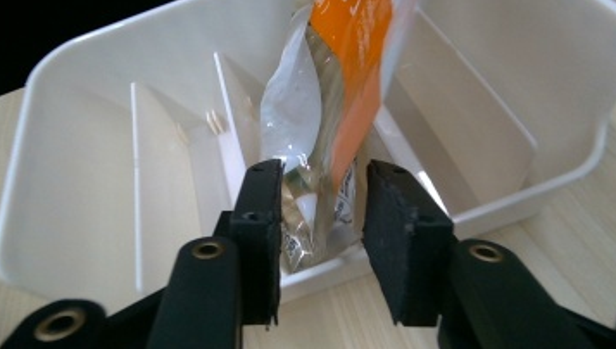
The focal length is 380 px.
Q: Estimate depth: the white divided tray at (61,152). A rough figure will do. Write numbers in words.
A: Seven inches.
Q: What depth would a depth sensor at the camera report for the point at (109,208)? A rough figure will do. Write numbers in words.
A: Eight inches.
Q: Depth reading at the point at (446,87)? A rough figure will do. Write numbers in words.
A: Eight inches.
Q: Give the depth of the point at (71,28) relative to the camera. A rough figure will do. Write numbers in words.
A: Thirty-six inches.
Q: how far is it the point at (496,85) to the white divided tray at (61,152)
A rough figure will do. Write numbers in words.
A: Nine inches.
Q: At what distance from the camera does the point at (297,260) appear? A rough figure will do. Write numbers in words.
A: Six inches.
